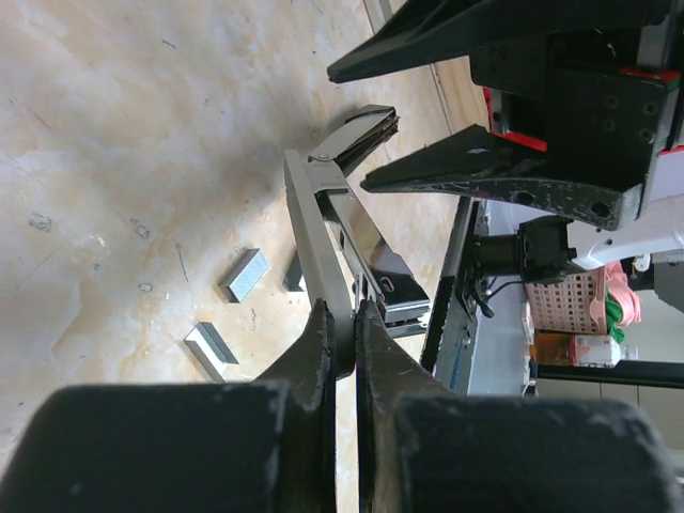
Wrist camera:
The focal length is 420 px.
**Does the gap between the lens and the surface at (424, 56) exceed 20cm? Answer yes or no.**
no

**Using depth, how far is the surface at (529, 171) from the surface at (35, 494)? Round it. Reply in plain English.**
The surface at (35, 494) lies at a distance from the surface at (529, 171) of about 20cm.

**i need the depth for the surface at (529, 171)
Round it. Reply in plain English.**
The distance from the camera to the surface at (529, 171) is 19cm.

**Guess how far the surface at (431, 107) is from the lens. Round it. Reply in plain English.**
The camera's distance to the surface at (431, 107) comes out to 52cm.

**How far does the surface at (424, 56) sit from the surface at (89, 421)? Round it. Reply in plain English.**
Going straight from the surface at (89, 421) to the surface at (424, 56) covers 17cm.

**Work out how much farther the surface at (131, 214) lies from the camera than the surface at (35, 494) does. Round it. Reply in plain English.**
The depth offset of the surface at (131, 214) relative to the surface at (35, 494) is 15cm.

